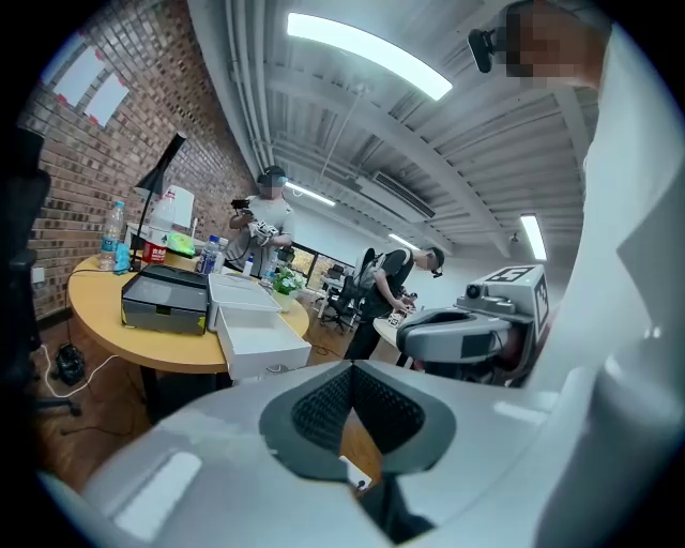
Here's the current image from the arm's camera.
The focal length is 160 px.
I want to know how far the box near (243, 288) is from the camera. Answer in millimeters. ~495 millimeters.
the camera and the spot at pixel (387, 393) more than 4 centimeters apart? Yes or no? Yes.
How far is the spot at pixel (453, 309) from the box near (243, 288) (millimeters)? ~577 millimeters.
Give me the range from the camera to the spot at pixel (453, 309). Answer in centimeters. ~17.6 centimeters.
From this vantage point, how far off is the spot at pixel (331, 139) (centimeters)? ~214.7 centimeters.
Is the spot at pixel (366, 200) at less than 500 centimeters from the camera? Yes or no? Yes.
